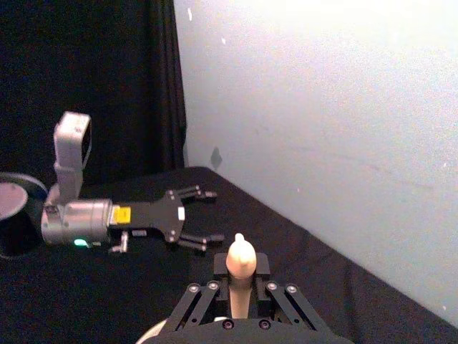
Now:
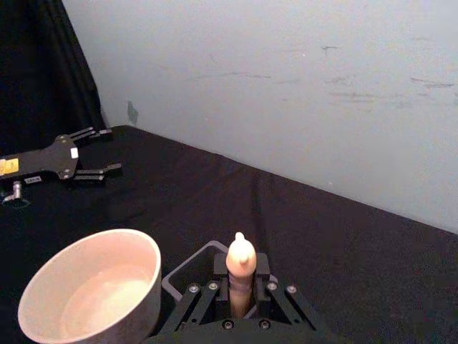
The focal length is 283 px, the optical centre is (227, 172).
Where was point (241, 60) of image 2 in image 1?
[358, 146]
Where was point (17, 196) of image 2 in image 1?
[124, 248]
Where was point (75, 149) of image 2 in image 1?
[182, 209]
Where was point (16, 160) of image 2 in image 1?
[128, 209]
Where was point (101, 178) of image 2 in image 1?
[203, 248]
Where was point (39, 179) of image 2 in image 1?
[145, 234]
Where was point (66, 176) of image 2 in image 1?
[171, 239]
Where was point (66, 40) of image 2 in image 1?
[172, 82]
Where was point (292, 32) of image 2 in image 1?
[433, 136]
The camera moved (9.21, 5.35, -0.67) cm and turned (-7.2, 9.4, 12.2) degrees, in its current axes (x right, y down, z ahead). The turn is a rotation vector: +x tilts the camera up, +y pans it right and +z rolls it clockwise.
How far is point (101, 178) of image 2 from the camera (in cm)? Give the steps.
Same point in image 1: (203, 248)
Lens distortion: small
Corrected for the turn = (203, 248) rotated by (7.2, -9.4, -12.2) degrees = (170, 221)
Disparity in x = 170 - 101 = 69 px
Pixels from centre = 170 - 227 = -57 px
Depth = (focal length * move right - pixels from centre * move ahead) / disparity = (283 * 9.21 - (-57) * (-0.67)) / 69 = (2606.43 - 38.19) / 69 = 2568.24 / 69 = 37.2 cm
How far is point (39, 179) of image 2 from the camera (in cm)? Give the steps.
Same point in image 1: (145, 234)
Lens distortion: small
Corrected for the turn = (145, 234) rotated by (7.2, -9.4, -12.2) degrees = (107, 222)
Disparity in x = 107 - 39 = 68 px
Pixels from centre = 107 - 227 = -120 px
Depth = (focal length * move right - pixels from centre * move ahead) / disparity = (283 * 9.21 - (-120) * (-0.67)) / 68 = (2606.43 - 80.4) / 68 = 2526.03 / 68 = 37.1 cm
